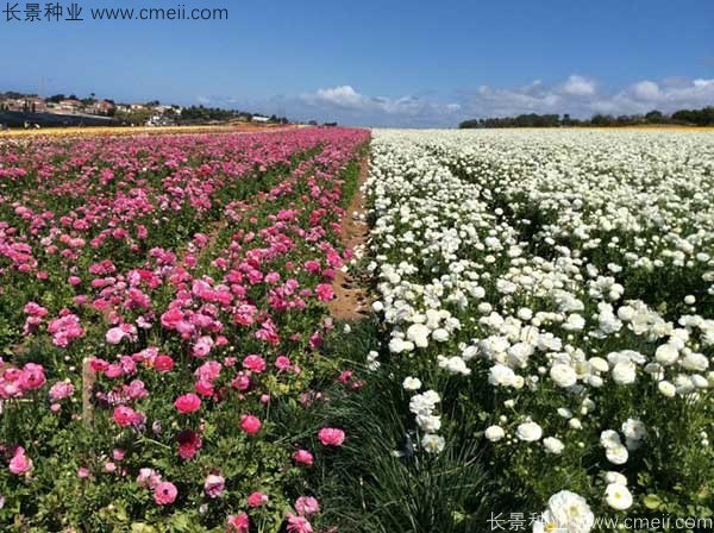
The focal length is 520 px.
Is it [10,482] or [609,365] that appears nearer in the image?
[10,482]

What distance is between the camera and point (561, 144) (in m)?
27.8

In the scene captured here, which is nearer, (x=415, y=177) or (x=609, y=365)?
(x=609, y=365)

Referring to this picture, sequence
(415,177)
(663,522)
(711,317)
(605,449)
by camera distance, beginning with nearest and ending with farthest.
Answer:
(663,522) < (605,449) < (711,317) < (415,177)

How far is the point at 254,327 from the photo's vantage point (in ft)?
14.7

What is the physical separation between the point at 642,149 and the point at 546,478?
24.2 meters

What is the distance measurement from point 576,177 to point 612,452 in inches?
438

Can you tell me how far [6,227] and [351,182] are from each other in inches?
400

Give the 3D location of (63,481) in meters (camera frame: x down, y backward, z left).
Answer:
(1.12, -2.71, 1.53)

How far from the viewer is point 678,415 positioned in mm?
2992

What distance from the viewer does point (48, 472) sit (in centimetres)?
277

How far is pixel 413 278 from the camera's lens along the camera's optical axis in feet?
21.0

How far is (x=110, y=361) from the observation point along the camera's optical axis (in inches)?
161

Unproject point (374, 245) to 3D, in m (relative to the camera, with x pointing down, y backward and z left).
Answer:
(-0.35, -8.67, -0.29)

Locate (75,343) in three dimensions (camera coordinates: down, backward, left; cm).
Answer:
(59, -397, 216)

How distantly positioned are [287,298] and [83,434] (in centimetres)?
237

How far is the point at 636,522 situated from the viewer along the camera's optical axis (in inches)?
101

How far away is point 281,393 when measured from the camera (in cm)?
399

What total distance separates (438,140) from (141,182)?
1010 inches

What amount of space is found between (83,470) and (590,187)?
1215 centimetres

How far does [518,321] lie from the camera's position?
12.8 feet

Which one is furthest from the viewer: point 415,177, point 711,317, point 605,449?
point 415,177
